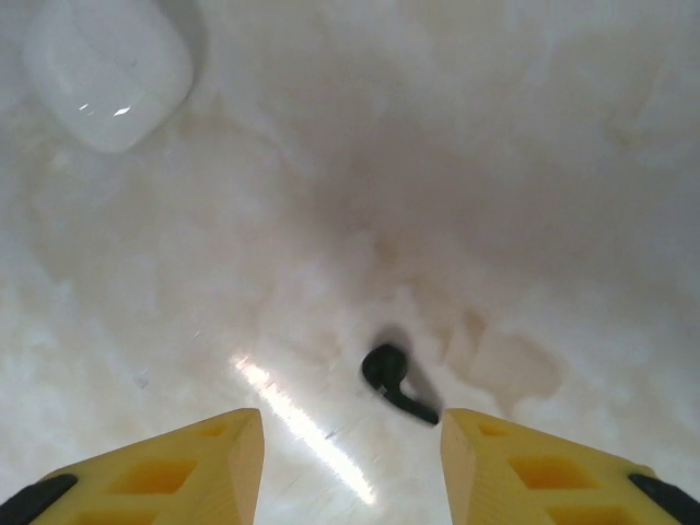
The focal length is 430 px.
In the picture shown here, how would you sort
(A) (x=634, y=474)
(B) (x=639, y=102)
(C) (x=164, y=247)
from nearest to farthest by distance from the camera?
1. (A) (x=634, y=474)
2. (B) (x=639, y=102)
3. (C) (x=164, y=247)

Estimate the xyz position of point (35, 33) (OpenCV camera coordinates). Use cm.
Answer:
(-9.2, -6.9, 12.5)

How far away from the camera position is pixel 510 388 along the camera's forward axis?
0.459 feet

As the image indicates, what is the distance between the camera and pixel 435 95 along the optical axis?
0.130 meters

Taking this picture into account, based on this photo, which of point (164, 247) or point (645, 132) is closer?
point (645, 132)

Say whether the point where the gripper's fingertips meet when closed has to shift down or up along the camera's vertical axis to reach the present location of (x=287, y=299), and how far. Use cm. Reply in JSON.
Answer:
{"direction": "up", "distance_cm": 2.4}

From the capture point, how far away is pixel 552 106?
0.126 meters

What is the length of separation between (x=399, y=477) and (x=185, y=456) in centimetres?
10.1

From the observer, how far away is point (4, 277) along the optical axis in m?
0.160

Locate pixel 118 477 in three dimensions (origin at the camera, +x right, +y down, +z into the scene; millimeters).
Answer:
(-35, 32, 64)

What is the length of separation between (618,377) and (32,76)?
0.203 metres

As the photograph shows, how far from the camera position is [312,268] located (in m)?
0.143

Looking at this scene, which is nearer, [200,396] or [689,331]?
[689,331]

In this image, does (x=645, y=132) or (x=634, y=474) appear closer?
(x=634, y=474)

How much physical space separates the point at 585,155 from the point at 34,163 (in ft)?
0.604

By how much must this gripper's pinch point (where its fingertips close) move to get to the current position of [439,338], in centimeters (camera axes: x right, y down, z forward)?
(2.8, -1.2, 4.7)

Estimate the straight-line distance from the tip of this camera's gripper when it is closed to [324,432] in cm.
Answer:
6.3

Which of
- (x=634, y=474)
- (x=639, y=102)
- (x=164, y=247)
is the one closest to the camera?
(x=634, y=474)

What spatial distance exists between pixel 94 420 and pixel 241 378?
2.51 inches

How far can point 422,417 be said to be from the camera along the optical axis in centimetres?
14.3

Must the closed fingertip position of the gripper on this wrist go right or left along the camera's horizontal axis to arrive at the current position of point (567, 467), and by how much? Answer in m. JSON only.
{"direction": "right", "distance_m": 0.034}

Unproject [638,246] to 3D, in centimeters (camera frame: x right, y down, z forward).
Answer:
(8.6, -0.6, 12.8)

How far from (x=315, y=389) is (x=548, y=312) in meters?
0.081

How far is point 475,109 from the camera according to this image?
0.129 metres

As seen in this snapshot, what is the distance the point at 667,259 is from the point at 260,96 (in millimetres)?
135

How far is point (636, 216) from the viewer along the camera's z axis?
0.127 metres

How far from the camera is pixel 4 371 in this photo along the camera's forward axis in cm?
16.7
